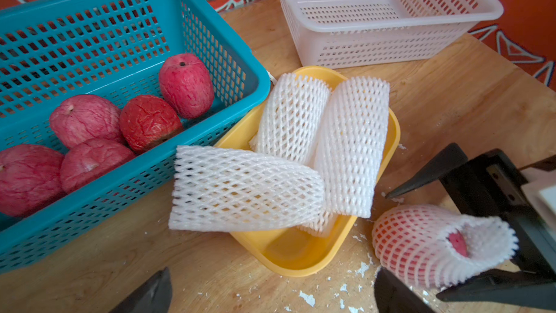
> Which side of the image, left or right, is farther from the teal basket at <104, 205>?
right
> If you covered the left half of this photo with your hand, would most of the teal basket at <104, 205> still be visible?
no
